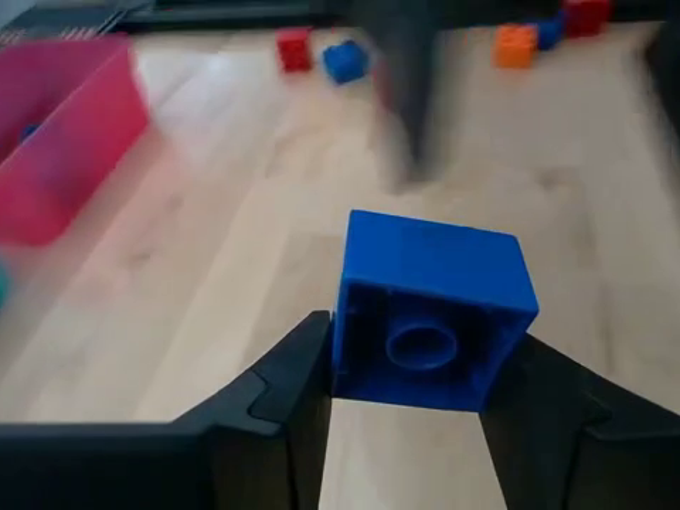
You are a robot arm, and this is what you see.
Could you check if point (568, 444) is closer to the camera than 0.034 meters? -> No
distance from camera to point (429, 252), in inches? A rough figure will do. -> 3 inches
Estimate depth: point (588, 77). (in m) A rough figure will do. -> 0.36 meters
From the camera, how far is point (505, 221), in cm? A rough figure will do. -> 29 centimeters
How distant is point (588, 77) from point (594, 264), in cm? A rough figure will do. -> 19 centimeters
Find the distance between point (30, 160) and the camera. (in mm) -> 313 millimeters
